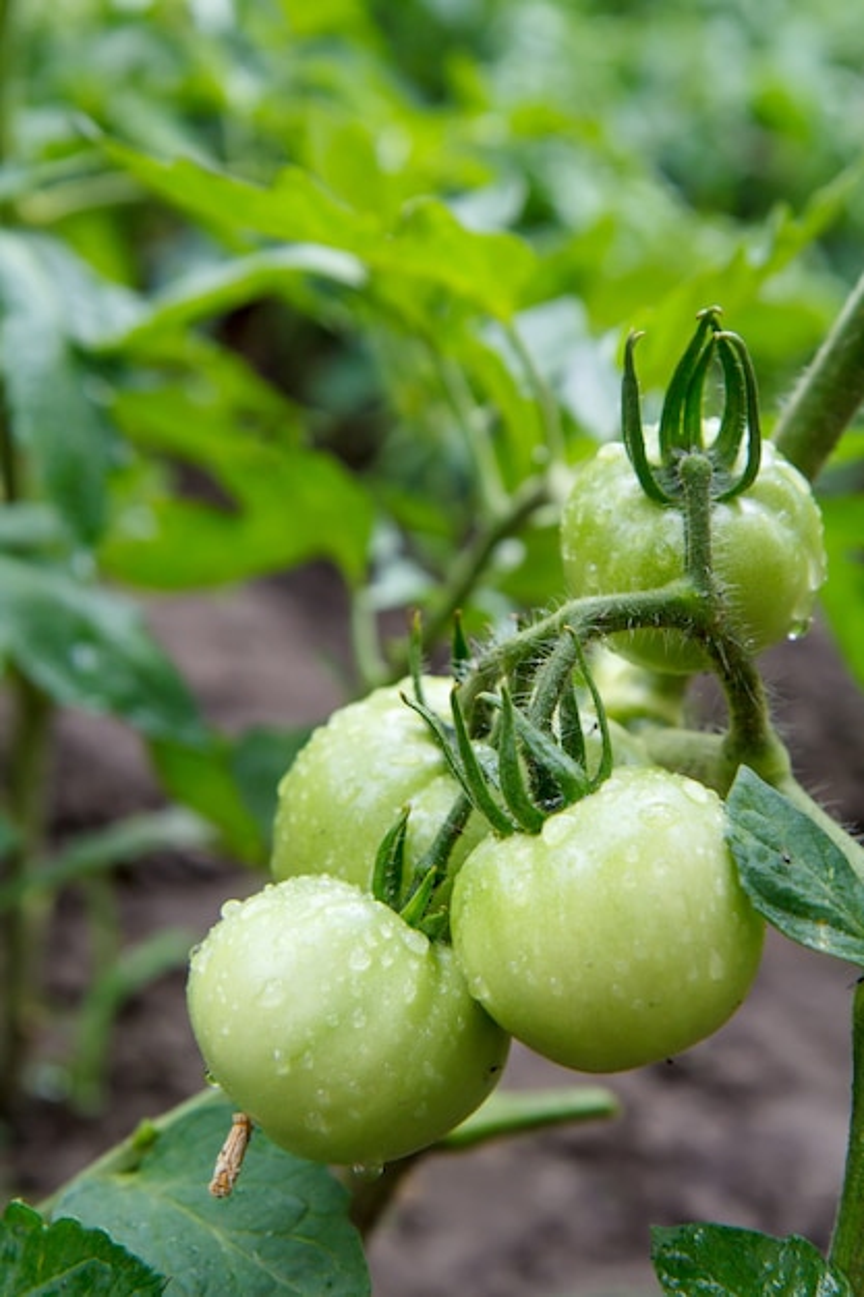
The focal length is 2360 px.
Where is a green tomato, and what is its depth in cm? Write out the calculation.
Position in the image: (338, 1022)
Edge pixels: (210, 935), (471, 1109)
Apparent span = √((471 − 210)² + (1109 − 935)²) = 314 px
Actual span ≈ 5.5 cm
Depth = focal length × actual span ÷ apparent span = 2360 × 5.5 ÷ 314 = 41.3 cm
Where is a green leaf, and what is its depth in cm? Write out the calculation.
Position in the image: (347, 228)
Edge pixels: (106, 150), (525, 278)
Apparent span = √((525 − 106)² + (278 − 150)²) = 438 px
Actual span ≈ 12.4 cm
Depth = focal length × actual span ÷ apparent span = 2360 × 12.4 ÷ 438 = 66.8 cm
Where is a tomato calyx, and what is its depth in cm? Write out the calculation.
Position in the image: (525, 742)
Edge pixels: (471, 804), (587, 666)
Apparent span = √((587 − 471)² + (804 − 666)²) = 180 px
Actual span ≈ 3.2 cm
Depth = focal length × actual span ÷ apparent span = 2360 × 3.2 ÷ 180 = 42.0 cm
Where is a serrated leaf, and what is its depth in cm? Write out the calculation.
Position in the image: (740, 1264)
Edge pixels: (651, 1252), (844, 1277)
Apparent span = √((844 − 651)² + (1277 − 1252)²) = 195 px
Actual span ≈ 3.5 cm
Depth = focal length × actual span ÷ apparent span = 2360 × 3.5 ÷ 195 = 42.4 cm
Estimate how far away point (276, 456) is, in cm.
84.7
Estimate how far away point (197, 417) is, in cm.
87.0
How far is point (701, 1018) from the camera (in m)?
0.405
